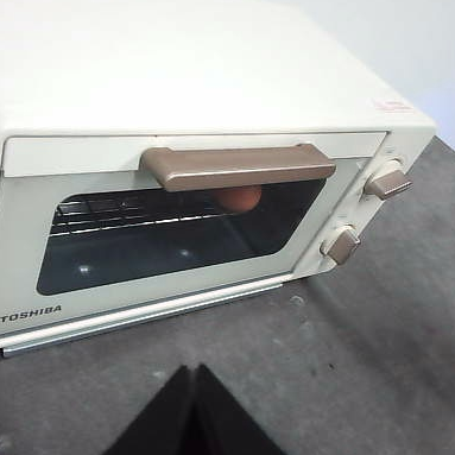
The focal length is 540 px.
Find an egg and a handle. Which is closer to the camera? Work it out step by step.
Egg: at (241, 198), depth ≈ 38.5 cm
Handle: at (181, 171), depth ≈ 28.6 cm
Compare the depths: 28.6 < 38.5
Answer: handle
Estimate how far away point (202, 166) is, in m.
0.296
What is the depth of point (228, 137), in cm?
31.7
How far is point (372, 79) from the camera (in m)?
0.470
